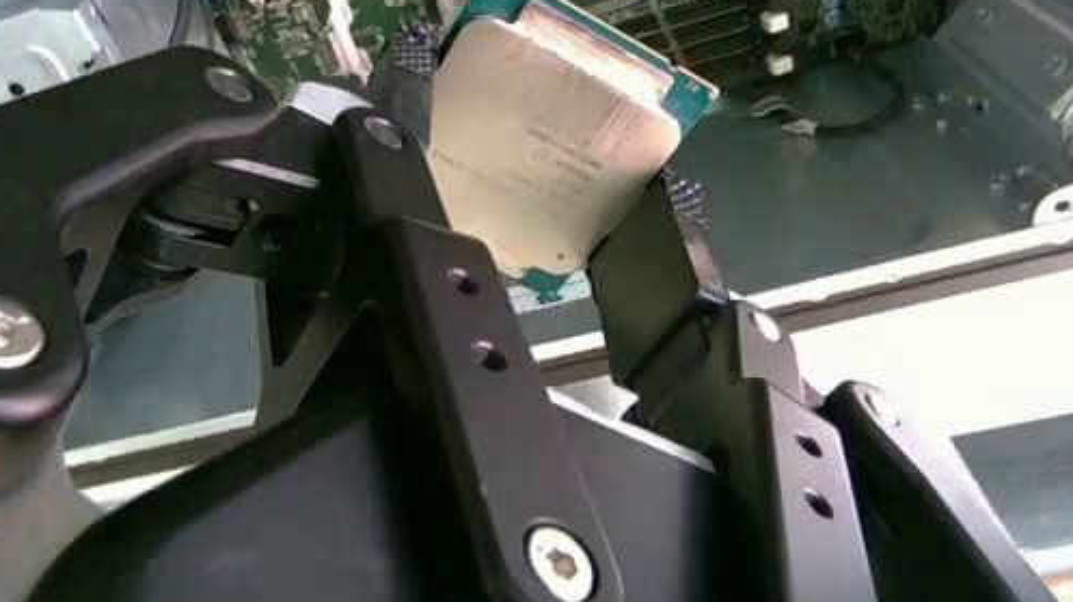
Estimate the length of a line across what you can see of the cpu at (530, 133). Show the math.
Physical size: about 4.1 cm
Edges: (434, 76), (636, 195)
Apparent size = sqrt((636 - 434)^2 + (195 - 76)^2) = 234 px
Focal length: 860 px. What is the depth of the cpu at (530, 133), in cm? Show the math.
Distance from the camera = focal length * physical size / apparent size = 860 * 4.1 / 234 = 15.1 cm
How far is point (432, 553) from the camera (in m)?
0.066
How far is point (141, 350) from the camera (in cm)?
36.0
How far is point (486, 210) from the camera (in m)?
0.152
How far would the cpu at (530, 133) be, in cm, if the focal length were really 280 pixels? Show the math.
Distance from the camera = focal length * physical size / apparent size = 280 * 4.1 / 234 = 4.9 cm
